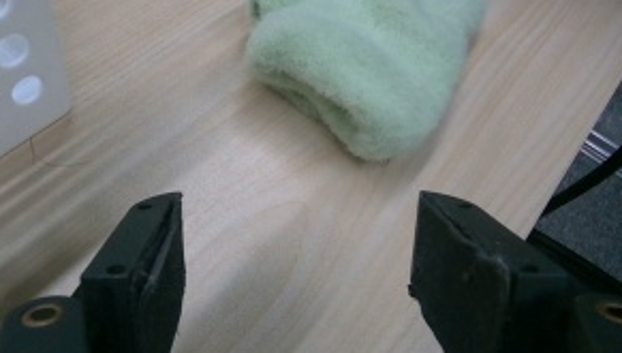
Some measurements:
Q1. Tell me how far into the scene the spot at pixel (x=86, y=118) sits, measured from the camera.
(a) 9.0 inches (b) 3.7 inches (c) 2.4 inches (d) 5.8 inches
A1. d

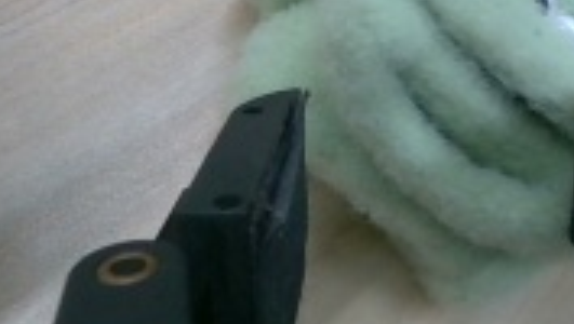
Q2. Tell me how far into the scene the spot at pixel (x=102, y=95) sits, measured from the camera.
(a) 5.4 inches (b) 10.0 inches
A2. a

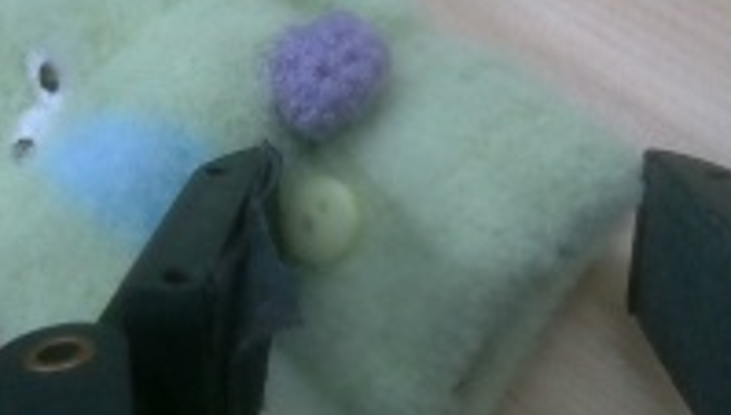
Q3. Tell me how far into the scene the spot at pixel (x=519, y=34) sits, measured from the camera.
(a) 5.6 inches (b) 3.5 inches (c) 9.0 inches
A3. a

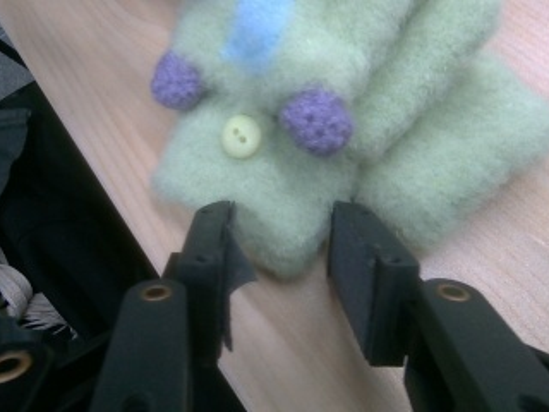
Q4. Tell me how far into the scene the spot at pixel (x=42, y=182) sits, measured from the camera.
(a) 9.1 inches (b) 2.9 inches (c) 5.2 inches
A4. a

